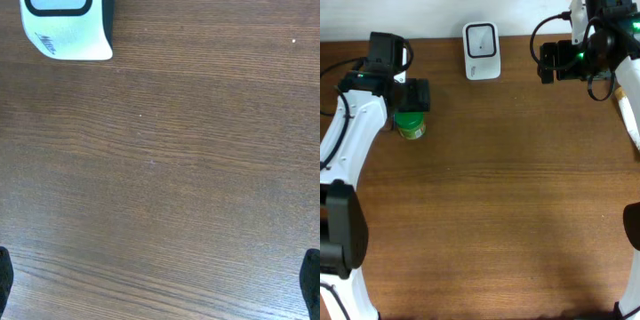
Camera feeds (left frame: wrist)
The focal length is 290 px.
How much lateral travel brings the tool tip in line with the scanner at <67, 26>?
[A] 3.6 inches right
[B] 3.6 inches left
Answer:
B
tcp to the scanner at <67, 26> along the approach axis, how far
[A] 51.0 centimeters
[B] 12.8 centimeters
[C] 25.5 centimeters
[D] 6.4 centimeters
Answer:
C
